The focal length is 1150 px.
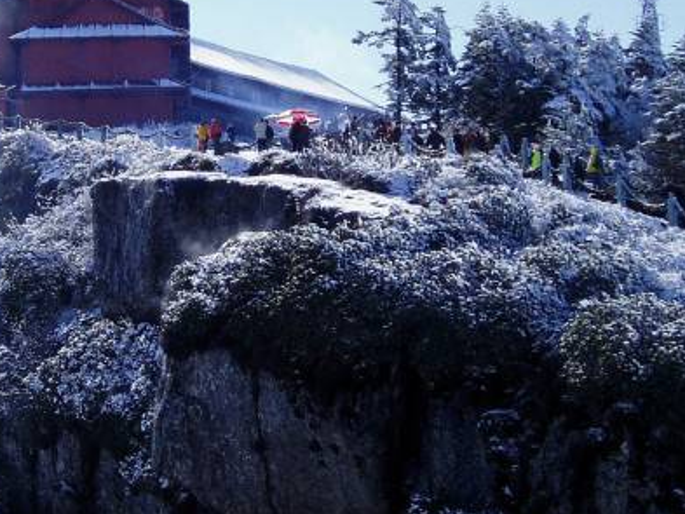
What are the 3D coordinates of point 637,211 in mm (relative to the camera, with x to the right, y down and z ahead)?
(7520, -1194, 30441)

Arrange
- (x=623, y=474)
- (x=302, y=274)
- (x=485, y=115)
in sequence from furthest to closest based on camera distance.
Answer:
1. (x=485, y=115)
2. (x=302, y=274)
3. (x=623, y=474)

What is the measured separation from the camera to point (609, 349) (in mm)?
20189

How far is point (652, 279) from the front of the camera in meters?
22.9

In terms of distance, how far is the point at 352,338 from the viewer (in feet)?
72.7

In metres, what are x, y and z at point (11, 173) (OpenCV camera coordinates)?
(-11.67, -2.93, 39.57)

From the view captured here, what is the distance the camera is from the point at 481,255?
2338cm

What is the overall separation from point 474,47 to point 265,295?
72.5 feet

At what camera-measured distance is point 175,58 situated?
52.7 metres

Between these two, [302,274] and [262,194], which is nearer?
[302,274]

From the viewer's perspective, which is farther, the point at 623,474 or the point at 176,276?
the point at 176,276

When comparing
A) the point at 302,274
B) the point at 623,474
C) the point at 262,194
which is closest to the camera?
the point at 623,474

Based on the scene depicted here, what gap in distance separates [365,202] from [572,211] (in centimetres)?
472

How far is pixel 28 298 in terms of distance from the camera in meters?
32.0

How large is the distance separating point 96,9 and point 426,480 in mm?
35825

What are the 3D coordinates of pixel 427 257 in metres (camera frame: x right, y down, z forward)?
(1.68, -0.01, 23.18)

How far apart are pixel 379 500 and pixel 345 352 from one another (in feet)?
9.05

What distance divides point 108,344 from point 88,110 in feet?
79.6

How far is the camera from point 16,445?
28.9m

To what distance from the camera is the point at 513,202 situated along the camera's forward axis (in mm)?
26089

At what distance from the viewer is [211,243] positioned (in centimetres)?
2838

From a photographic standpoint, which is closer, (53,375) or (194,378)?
(194,378)

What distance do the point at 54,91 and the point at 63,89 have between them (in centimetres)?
42
